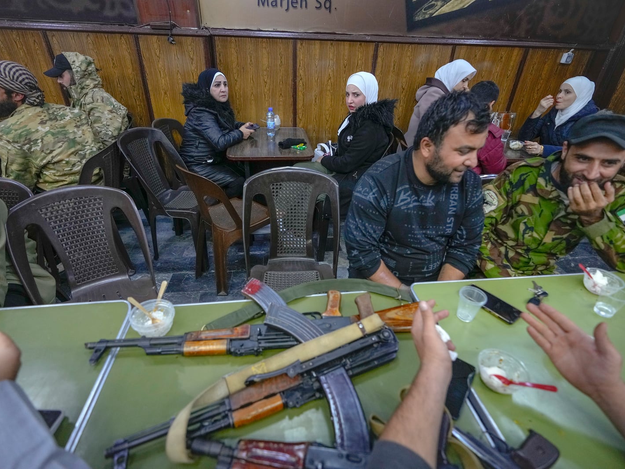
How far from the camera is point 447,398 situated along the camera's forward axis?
992 millimetres

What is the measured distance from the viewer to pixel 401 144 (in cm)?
377

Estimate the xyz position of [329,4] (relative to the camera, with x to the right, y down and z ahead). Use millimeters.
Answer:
(228, -3056, 3920)

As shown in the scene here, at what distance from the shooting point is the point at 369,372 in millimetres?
1084

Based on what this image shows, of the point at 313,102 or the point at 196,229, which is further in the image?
the point at 313,102

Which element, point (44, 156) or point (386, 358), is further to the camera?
point (44, 156)

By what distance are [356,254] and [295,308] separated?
0.65m

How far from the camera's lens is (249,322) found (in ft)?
4.13

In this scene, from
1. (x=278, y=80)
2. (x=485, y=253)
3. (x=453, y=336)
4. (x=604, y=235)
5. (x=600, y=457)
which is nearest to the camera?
(x=600, y=457)

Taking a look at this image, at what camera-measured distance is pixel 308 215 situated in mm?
2140

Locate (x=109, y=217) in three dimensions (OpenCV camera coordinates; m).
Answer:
(-1.29, -0.11, 1.86)

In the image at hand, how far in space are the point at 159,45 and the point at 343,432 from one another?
15.7 feet

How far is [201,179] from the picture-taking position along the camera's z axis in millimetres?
2434

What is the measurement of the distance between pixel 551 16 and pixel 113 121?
6204 mm

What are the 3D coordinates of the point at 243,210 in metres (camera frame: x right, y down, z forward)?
(-0.48, -0.17, 2.05)

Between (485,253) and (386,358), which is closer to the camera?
(386,358)

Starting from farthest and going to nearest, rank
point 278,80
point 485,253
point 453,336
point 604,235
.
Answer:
point 278,80 → point 485,253 → point 604,235 → point 453,336

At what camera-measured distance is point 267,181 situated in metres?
2.03

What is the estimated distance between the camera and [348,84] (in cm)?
315

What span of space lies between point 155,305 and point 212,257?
7.19ft

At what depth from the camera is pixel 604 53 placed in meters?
4.51

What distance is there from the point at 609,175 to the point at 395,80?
11.6ft

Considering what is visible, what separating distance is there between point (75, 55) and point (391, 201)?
13.9 ft
